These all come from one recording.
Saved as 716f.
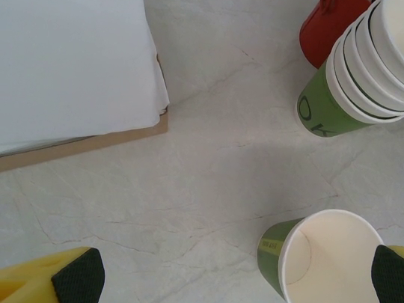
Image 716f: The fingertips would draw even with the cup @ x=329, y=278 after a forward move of 12.4 cm.
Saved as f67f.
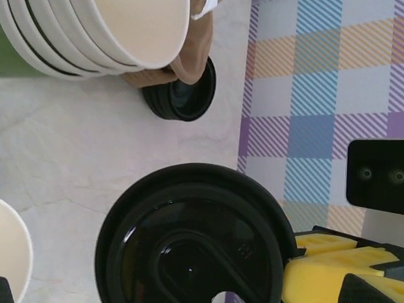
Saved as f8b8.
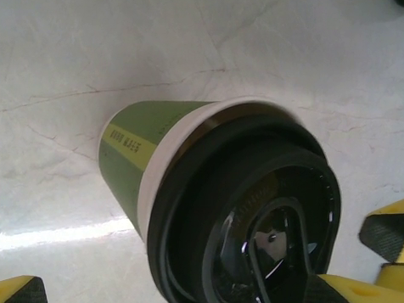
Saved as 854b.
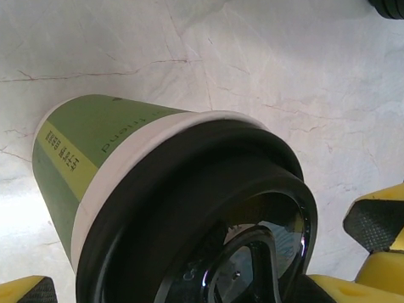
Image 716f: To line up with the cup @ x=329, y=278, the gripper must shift right.
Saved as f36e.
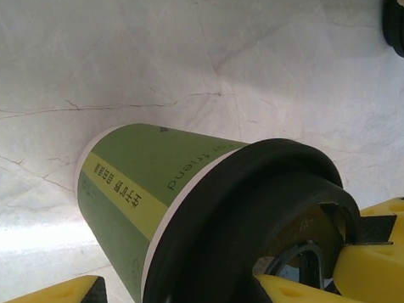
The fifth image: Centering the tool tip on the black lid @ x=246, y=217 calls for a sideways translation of 1.9 cm right.
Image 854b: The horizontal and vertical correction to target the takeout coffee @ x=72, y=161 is 3.5 cm left and 2.3 cm up.
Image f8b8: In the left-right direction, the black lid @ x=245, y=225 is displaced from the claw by 2.4 cm right.
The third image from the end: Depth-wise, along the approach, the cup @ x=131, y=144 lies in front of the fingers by 7.3 cm.
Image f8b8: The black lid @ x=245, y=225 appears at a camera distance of 11.4 cm.
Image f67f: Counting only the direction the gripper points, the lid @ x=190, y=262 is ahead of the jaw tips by 4.0 cm.
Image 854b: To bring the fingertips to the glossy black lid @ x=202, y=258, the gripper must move 0.7 cm right, 1.3 cm up and 0.1 cm back.
